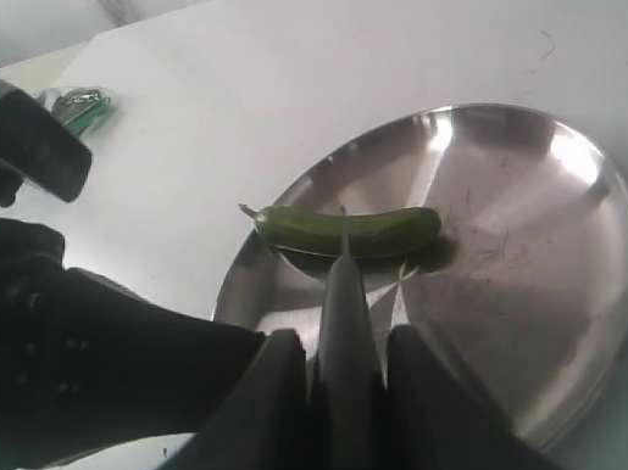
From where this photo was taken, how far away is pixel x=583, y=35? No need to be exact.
410 mm
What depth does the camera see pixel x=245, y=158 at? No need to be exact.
551 mm
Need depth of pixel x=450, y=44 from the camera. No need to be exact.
491 mm
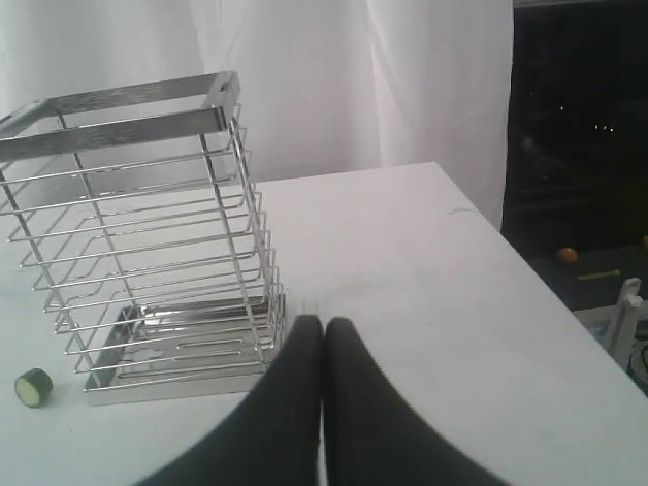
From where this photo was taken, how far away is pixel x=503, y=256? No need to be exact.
504 mm
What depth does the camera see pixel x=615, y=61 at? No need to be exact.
1182 mm
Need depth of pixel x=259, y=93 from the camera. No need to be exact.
706 mm
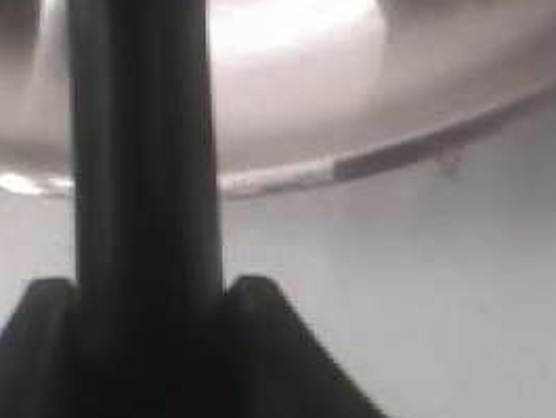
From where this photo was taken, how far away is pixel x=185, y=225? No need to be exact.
99 mm
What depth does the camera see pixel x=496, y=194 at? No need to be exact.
151 mm
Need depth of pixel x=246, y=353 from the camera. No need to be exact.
97 mm
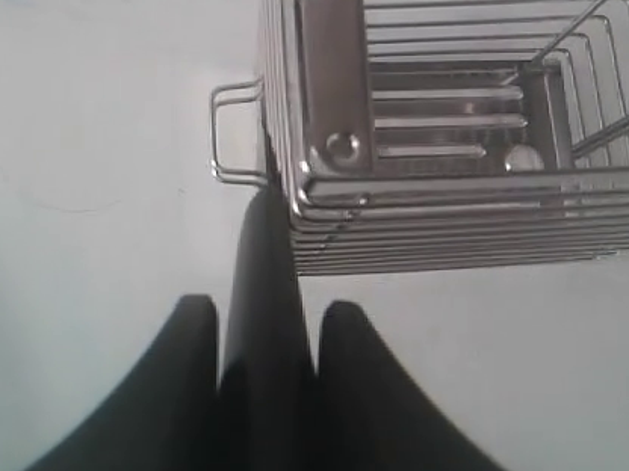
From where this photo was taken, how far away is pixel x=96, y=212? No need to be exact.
336 mm
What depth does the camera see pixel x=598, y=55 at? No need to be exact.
375 mm
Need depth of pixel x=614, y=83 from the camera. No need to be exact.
373 mm
